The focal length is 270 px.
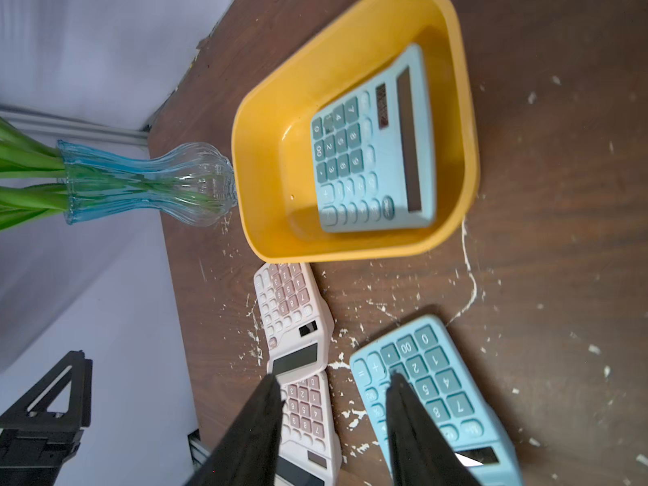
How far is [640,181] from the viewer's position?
0.150m

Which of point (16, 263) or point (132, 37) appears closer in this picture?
point (132, 37)

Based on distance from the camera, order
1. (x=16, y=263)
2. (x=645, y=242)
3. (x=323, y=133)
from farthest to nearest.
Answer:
(x=16, y=263) > (x=323, y=133) > (x=645, y=242)

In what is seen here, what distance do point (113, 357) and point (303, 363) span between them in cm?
55.2

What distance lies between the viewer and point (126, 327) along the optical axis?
63.9 cm

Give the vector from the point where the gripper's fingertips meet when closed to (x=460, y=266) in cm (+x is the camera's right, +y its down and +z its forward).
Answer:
(10.9, -3.1, 12.4)

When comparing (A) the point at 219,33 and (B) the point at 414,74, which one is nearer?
(B) the point at 414,74

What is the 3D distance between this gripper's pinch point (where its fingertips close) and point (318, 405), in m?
0.273

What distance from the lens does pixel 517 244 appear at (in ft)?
0.631

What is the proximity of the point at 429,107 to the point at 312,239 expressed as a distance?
0.178 m

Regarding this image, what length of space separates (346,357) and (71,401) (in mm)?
307

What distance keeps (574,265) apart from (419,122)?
0.436ft

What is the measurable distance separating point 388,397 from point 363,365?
20.0 centimetres

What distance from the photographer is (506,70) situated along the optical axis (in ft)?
0.604

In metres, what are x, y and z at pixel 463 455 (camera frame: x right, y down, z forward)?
(0.109, 0.155, 0.214)

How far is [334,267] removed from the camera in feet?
1.027

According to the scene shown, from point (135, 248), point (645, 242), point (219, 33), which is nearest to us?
point (645, 242)

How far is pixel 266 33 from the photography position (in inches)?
13.41

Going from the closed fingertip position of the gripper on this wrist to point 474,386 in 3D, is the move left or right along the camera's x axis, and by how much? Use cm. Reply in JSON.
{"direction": "right", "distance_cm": 11.4}

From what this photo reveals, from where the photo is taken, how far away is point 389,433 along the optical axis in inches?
3.53

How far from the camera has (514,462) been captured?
19.2 centimetres

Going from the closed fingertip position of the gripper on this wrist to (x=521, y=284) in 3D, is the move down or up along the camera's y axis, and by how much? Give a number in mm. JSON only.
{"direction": "up", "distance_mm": 21}

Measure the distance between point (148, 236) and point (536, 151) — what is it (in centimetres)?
77.3

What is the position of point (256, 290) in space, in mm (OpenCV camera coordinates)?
(-104, 67, 425)

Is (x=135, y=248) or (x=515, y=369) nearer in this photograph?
(x=515, y=369)

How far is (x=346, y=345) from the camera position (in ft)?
1.037

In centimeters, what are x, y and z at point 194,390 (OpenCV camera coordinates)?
(-29.7, 31.5, 63.8)
